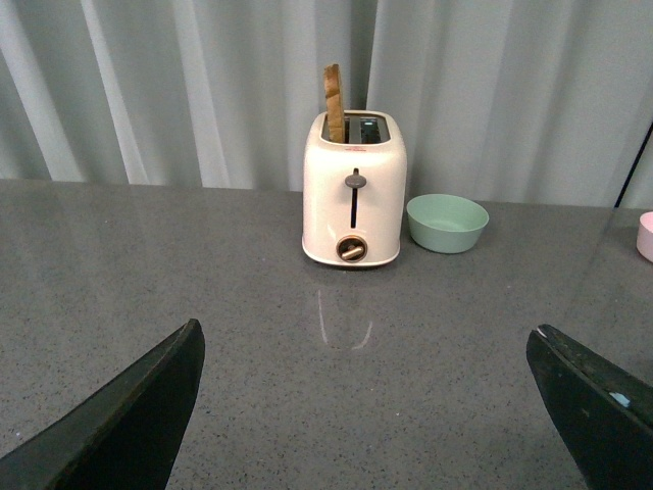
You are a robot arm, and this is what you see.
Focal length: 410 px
The toaster at 354,178 less wide than 5.3 cm? (yes/no)
No
In this picture, how far from the camera is the toaster at 354,178? Round it. Reply in plain English.
The depth is 46 cm.
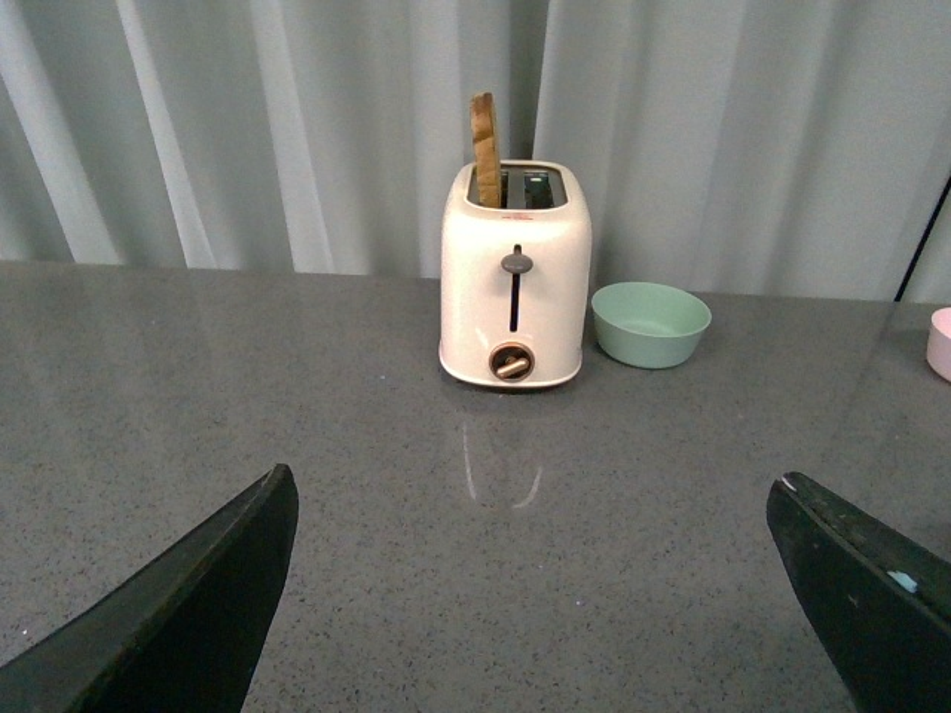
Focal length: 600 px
In this picture, how far from the camera is the toaster at 516,259? Round it. Reply in plain English.
The depth is 46 cm.
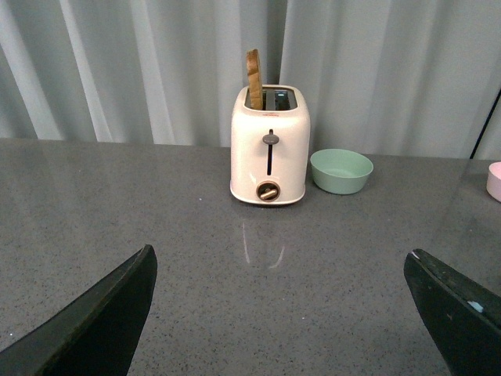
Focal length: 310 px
In this picture, how far from the camera is the toaster at 270,136? Round it. Reply in plain English.
The depth is 46 cm.
